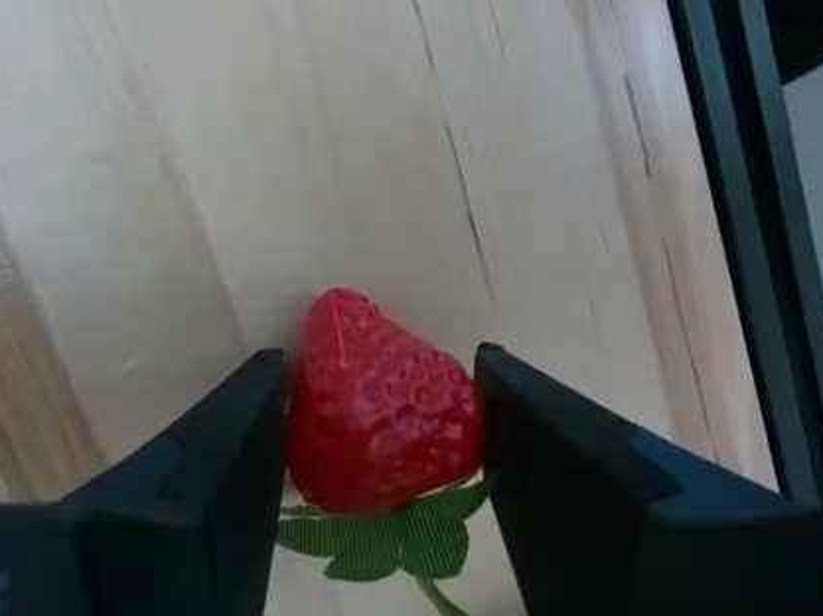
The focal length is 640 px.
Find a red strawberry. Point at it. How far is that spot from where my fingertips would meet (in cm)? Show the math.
Where the fingertips would meet: pixel (377, 378), depth ≈ 11.0 cm
Red strawberry: pixel (383, 445), depth ≈ 9.0 cm
Ahead = object depth − fingertip depth = 9.0 − 11.0 = -2.0 cm
Right of the fingertips ≈ -0.1 cm
Down from the fingertips ≈ 0.6 cm
Distance = √(ahead² + right² + down²) = √((-2.0)² + (-0.1)² + 0.6²) = 2.1 cm
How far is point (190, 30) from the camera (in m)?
0.105
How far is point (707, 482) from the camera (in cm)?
6.1
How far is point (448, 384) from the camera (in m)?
0.095
